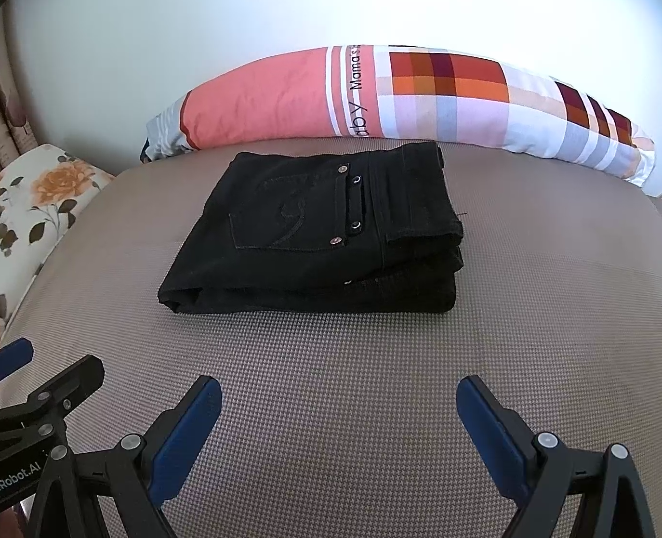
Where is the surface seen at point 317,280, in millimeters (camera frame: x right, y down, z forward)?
(-10, 8, 219)

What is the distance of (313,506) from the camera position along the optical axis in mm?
139

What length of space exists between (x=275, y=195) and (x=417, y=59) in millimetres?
298

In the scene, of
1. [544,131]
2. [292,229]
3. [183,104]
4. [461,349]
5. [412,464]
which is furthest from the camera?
[183,104]

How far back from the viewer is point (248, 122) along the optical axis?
18.09 inches

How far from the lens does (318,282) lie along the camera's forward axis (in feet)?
0.717

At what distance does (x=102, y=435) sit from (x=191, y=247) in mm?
204

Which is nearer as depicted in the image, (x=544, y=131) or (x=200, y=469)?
(x=200, y=469)

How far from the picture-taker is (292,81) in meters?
0.403

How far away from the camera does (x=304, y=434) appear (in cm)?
17.3

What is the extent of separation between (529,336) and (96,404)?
15.39 inches

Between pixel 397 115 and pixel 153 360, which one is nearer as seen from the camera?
pixel 153 360

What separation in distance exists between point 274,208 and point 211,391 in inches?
8.74

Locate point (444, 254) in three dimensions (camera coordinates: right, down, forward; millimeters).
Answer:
(82, -12, 203)

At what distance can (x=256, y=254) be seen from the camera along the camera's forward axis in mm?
249

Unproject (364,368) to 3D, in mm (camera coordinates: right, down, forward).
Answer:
(23, 70, 201)

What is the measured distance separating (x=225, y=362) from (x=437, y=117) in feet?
1.343

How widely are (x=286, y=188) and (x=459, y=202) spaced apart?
195mm

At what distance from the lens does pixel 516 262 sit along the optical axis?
247 millimetres

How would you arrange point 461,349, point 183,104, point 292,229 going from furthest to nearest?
point 183,104
point 292,229
point 461,349

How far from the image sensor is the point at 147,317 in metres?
0.257

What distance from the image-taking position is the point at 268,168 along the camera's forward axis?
33.7cm

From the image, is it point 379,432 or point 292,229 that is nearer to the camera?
point 379,432
